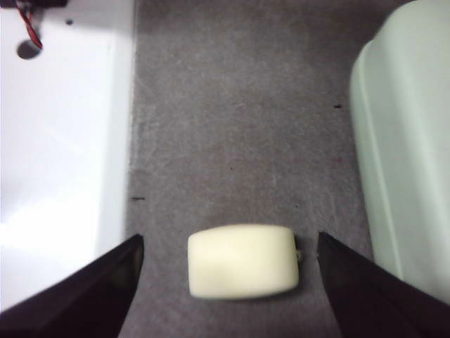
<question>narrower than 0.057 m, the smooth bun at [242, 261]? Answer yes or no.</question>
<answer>yes</answer>
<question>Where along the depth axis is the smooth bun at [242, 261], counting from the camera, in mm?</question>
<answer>It's roughly 162 mm from the lens.</answer>
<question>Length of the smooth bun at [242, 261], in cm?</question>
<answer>It comes to about 6 cm.</answer>
